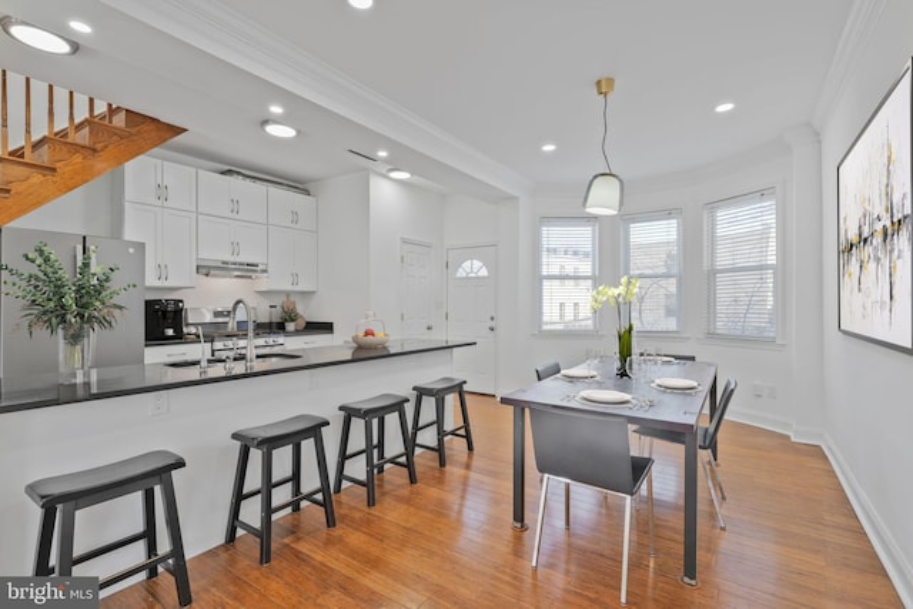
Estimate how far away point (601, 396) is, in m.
2.31
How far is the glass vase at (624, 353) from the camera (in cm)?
307.2
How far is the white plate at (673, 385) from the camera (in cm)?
265.4
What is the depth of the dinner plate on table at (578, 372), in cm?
299.2
